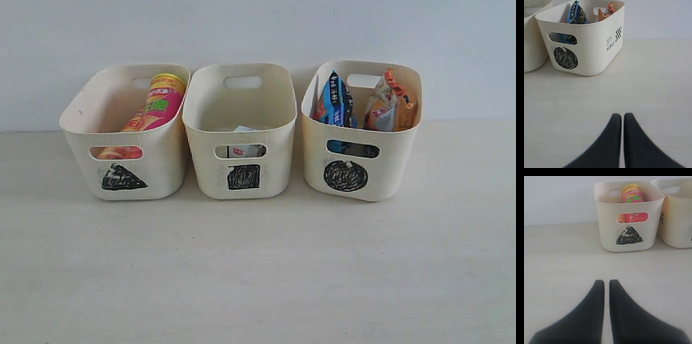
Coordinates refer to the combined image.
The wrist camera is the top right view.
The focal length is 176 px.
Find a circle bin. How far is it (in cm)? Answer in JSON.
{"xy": [593, 53], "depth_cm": 42.5}
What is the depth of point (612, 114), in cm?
35.4
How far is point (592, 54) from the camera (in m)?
0.42
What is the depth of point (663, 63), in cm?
52.1
